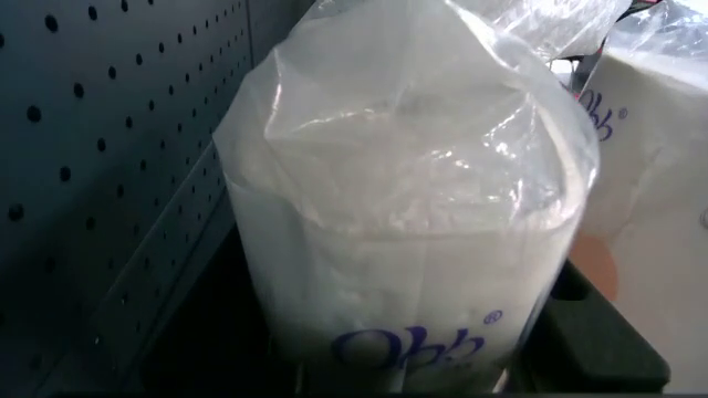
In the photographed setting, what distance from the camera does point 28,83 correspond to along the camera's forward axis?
140 millimetres

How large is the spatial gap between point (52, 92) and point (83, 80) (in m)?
0.02

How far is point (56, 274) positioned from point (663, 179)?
0.849 feet

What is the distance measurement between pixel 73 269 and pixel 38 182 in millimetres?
43

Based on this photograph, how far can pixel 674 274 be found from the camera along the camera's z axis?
5.71 inches

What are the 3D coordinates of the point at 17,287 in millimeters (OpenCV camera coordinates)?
(-128, 31, 135)

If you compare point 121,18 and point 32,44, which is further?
point 121,18

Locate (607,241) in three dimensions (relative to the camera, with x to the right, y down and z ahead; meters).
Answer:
(0.122, 0.018, 0.174)

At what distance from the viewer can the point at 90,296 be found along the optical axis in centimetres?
17.3

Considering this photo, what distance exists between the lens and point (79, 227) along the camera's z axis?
0.543 ft

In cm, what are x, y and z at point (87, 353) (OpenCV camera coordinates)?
(-12.8, 7.1, 17.1)

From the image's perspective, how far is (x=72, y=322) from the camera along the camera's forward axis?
6.38 inches

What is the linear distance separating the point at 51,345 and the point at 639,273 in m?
0.25

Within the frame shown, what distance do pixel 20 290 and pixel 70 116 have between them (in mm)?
76

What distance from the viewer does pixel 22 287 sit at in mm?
138

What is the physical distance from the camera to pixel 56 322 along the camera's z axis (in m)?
0.15

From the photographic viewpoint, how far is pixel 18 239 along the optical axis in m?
0.14

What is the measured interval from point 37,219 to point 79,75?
69mm

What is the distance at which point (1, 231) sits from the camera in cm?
12.9

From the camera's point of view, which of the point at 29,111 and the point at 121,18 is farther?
the point at 121,18
